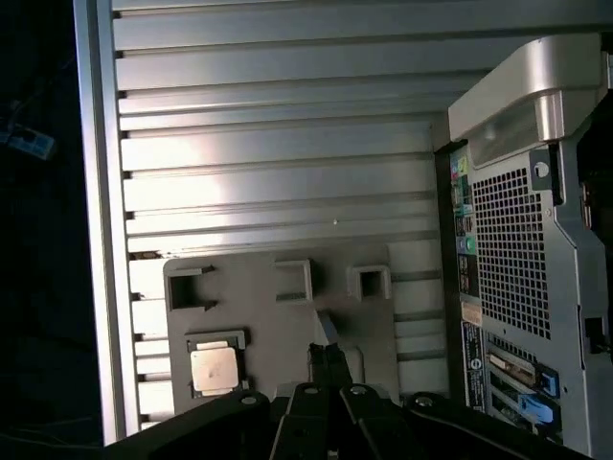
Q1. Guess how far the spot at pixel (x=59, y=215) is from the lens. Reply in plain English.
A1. The spot at pixel (x=59, y=215) lies at roughly 119.0 cm from the camera.

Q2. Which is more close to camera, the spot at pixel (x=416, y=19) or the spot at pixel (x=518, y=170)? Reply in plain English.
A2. Depth-wise, of the spot at pixel (x=416, y=19) and the spot at pixel (x=518, y=170), the nearer is the spot at pixel (x=518, y=170).

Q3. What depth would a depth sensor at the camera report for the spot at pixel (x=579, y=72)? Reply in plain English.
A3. In this image, the depth of the spot at pixel (x=579, y=72) is roughly 20.8 cm.

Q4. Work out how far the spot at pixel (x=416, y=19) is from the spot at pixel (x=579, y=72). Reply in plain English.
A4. A straight line from the spot at pixel (x=416, y=19) to the spot at pixel (x=579, y=72) would be 21.1 cm long.

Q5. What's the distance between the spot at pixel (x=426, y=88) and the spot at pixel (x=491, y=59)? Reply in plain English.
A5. The spot at pixel (x=491, y=59) lies at a distance from the spot at pixel (x=426, y=88) of about 7.2 cm.

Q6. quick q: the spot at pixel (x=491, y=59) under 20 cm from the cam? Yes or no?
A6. no

